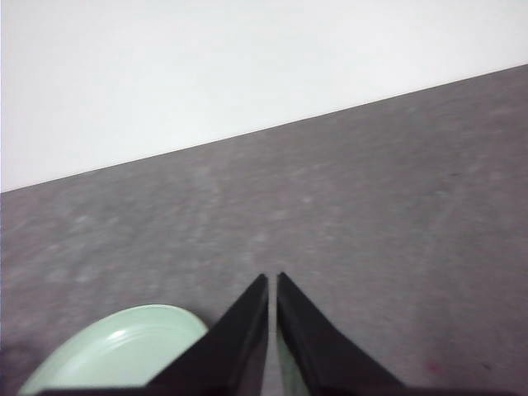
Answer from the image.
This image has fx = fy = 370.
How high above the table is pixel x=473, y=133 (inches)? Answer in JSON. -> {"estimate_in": 0.0}
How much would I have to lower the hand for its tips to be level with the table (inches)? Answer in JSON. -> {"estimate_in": 7.9}
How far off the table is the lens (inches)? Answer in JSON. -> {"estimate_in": 11.4}
